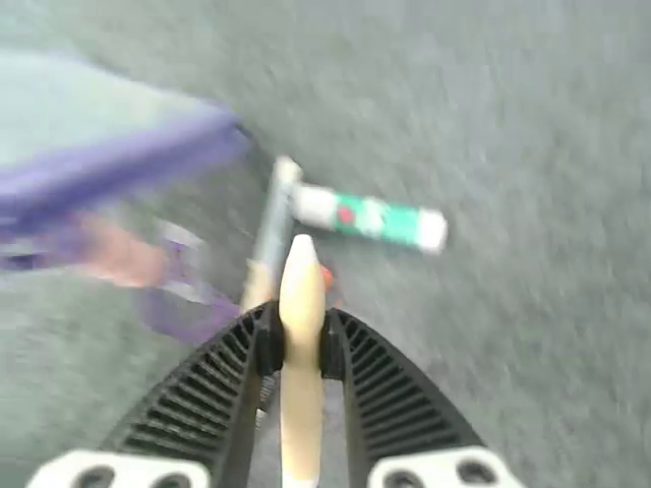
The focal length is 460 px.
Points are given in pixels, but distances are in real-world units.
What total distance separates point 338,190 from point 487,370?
130 mm

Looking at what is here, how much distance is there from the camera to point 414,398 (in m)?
0.093

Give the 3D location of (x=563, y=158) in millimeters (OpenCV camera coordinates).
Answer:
(133, -51, 270)

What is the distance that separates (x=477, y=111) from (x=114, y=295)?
24.0 centimetres

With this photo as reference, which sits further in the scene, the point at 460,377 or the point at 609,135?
the point at 609,135

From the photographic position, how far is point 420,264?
10.17 inches

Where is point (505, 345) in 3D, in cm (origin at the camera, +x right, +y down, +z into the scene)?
(9.0, 5.4, 24.5)

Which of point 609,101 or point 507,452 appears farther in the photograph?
point 609,101

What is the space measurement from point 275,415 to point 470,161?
181 millimetres

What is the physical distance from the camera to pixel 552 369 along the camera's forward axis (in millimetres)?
240

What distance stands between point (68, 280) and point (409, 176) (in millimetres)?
208

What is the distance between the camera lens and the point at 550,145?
0.272 m

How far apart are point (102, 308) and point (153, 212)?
2.42 inches

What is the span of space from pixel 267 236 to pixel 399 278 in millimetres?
78

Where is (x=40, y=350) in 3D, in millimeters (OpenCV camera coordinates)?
(-166, 59, 258)

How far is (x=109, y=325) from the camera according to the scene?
0.851ft

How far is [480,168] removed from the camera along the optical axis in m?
0.271

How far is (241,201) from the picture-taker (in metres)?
0.274

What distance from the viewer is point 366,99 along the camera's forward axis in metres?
0.286

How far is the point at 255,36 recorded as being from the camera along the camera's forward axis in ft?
0.987

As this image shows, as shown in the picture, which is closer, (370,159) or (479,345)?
(479,345)
